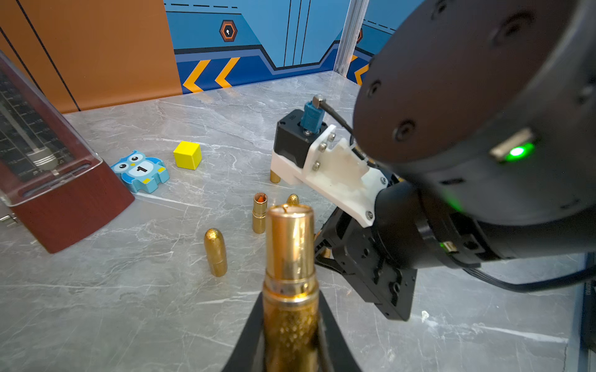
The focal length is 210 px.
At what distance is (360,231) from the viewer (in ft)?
0.469

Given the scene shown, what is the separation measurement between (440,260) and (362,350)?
14.6cm

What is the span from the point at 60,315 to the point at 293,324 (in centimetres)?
25.9

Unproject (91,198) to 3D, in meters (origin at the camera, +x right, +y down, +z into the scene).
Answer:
(-0.223, 0.017, 0.233)

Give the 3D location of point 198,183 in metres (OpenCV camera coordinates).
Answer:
(-0.142, 0.002, 0.321)

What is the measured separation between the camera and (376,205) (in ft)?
0.492

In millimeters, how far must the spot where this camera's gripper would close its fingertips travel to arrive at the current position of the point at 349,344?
167

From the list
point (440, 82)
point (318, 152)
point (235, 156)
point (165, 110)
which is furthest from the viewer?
point (165, 110)

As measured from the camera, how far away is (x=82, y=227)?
9.24 inches

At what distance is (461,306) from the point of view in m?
0.254

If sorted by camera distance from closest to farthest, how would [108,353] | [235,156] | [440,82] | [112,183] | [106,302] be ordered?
1. [440,82]
2. [108,353]
3. [106,302]
4. [112,183]
5. [235,156]

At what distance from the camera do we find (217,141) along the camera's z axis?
39.6 cm

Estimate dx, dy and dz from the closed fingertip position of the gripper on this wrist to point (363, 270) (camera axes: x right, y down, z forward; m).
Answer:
(0.046, 0.003, 0.038)

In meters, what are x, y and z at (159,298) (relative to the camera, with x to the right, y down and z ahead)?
(-0.135, 0.111, 0.213)

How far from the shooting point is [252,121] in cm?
45.9

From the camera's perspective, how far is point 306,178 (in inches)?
6.17

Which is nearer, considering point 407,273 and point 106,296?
point 407,273

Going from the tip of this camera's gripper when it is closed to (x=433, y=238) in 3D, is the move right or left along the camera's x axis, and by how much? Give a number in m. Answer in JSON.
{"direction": "right", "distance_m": 0.081}

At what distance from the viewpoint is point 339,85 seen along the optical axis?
0.678 meters

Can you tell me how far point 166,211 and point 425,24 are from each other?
31.2cm

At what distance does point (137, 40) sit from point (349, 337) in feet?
1.960

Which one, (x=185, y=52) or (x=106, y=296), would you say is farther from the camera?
(x=185, y=52)

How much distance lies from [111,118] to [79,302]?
323 mm

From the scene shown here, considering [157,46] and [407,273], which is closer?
[407,273]

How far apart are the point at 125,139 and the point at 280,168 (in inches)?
13.59

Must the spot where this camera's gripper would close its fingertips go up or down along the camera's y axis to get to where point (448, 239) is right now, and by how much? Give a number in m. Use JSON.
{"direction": "up", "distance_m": 0.021}

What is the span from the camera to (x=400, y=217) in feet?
0.437
